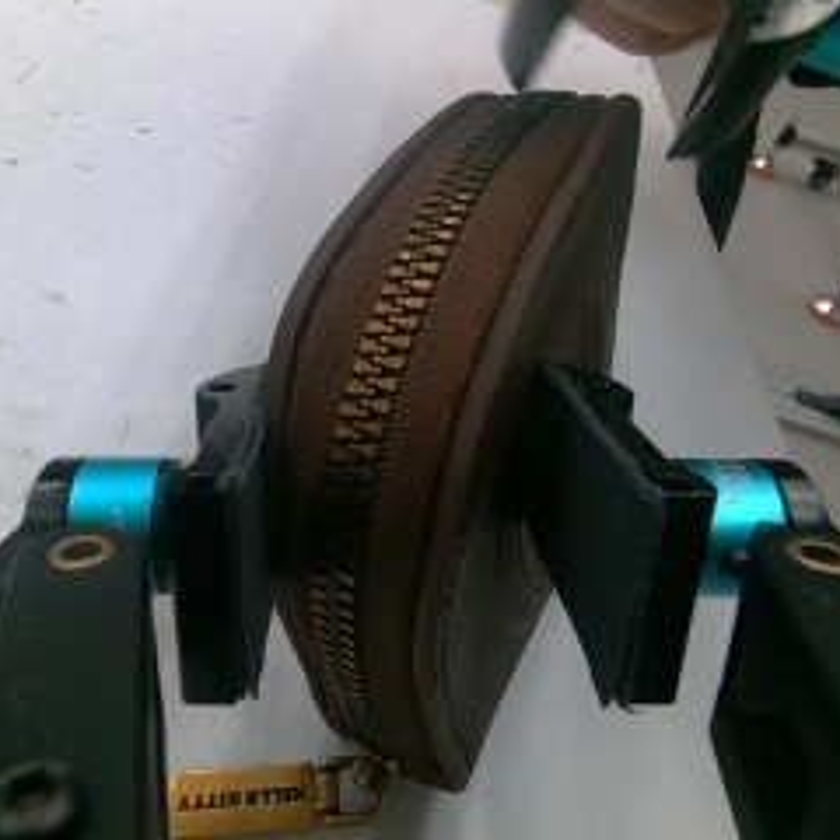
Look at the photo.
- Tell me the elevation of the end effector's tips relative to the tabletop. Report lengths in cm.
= 4.3
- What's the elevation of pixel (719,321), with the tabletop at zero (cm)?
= 0.0
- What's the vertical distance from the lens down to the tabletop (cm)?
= 13.0
